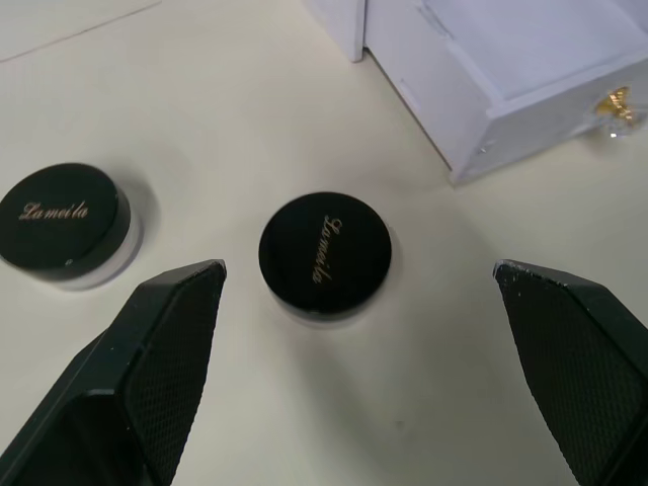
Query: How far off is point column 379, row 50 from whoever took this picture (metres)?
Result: About 0.213 metres from the camera.
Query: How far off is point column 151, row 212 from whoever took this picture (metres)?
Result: About 0.200 metres from the camera.
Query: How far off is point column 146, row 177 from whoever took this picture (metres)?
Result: About 0.210 metres from the camera.
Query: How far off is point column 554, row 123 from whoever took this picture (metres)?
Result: About 0.180 metres from the camera.
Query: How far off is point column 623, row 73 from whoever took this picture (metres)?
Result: About 0.163 metres from the camera.
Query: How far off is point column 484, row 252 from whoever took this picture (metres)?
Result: About 0.179 metres from the camera.
